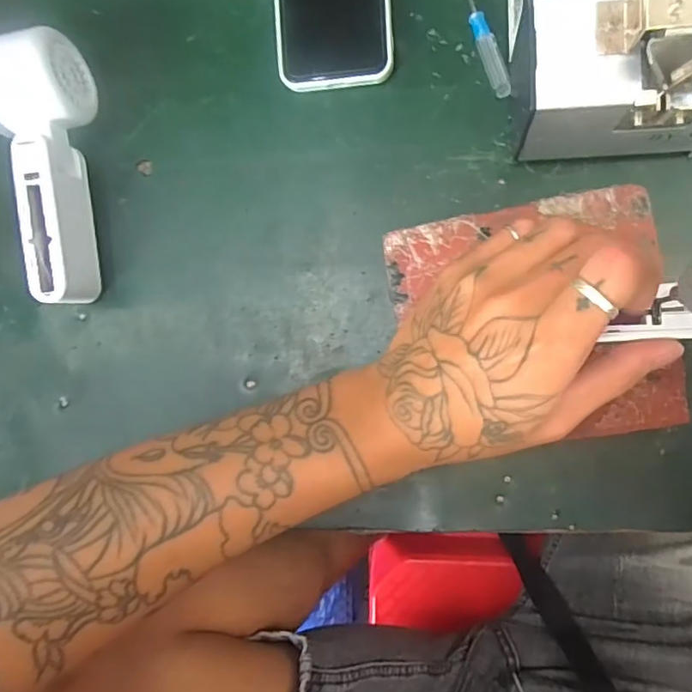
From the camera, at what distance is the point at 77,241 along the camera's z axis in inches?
13.84

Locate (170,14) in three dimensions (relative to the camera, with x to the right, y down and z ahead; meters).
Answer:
(-0.117, -0.224, 0.361)

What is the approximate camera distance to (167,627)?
291mm

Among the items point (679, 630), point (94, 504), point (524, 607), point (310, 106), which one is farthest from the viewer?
point (524, 607)

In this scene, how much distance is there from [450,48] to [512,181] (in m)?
0.10

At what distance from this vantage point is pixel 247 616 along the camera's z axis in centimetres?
35.0

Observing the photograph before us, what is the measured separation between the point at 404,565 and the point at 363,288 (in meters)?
0.40

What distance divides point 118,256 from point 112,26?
15.8cm

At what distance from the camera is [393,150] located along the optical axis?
1.105 feet

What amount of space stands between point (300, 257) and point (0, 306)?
0.21 m

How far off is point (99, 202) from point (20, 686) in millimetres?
278

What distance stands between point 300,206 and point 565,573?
414 millimetres

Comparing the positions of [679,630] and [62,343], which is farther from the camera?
[679,630]

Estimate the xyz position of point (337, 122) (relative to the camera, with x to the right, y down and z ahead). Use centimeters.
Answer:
(-0.4, -14.6, 34.1)

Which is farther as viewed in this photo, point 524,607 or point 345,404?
point 524,607

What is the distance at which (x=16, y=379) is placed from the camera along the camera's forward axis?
38.6 cm

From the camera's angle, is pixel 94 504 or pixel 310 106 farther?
pixel 310 106

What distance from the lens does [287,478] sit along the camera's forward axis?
23.8 cm

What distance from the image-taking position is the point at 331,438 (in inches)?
9.69

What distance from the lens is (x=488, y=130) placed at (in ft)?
1.06

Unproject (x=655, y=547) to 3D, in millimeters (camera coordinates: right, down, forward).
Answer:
(274, 177, 456)

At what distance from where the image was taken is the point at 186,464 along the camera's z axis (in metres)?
0.24

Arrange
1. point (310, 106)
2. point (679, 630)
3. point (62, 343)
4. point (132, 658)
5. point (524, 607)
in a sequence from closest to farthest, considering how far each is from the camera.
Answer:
point (132, 658), point (310, 106), point (62, 343), point (679, 630), point (524, 607)
